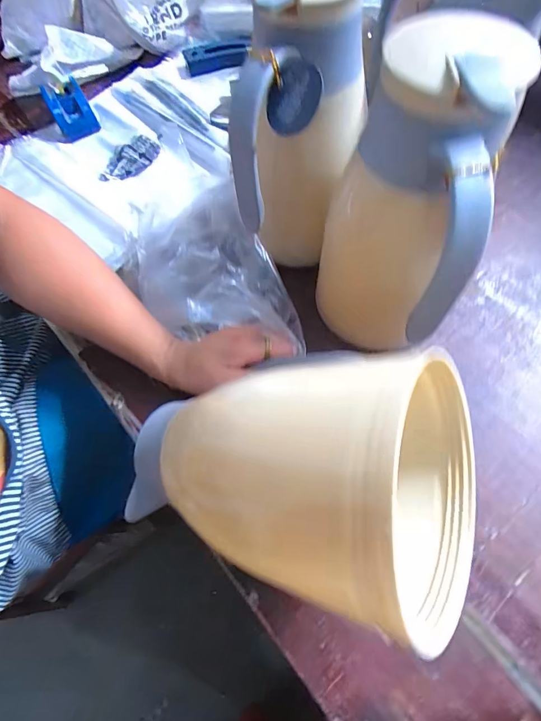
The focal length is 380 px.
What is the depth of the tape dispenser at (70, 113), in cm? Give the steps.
Edges: (43, 86), (73, 142)
True span ≈ 10.2 cm
Apparent span = √((73 - 43)² + (142 - 86)²) = 64 px
Depth = focal length · true span / apparent span = 380 · 10.2 / 64 = 60.6 cm
